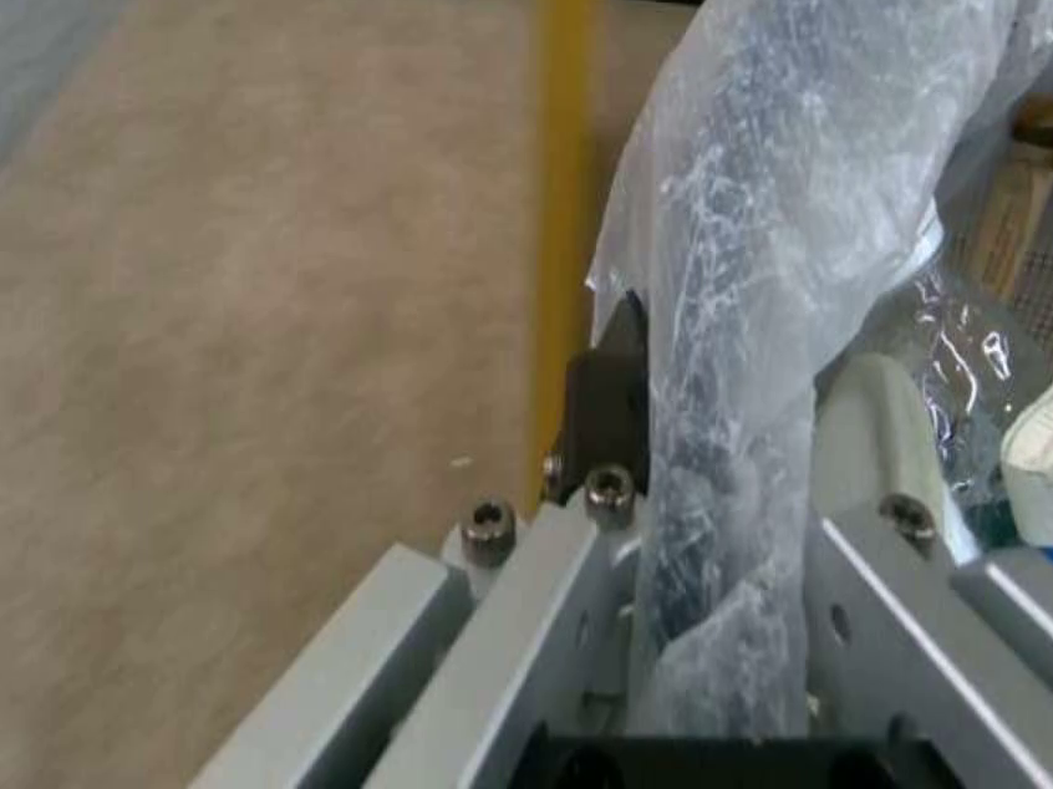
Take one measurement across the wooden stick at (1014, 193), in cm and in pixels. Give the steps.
Real span ≈ 1.7 cm
Opposite edges: (989, 184), (1046, 205)
Span in pixels = √((1046 - 989)² + (205 - 184)²) = 61 px
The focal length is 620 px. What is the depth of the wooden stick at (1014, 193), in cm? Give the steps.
Distance from the camera = focal length · real span / span in pixels = 620 · 1.7 / 61 = 17.3 cm
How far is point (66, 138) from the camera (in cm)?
61.2
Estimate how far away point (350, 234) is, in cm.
58.0
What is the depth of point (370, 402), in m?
0.492
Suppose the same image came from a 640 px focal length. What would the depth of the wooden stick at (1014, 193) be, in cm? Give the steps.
Distance from the camera = focal length · real span / span in pixels = 640 · 1.7 / 61 = 17.8 cm
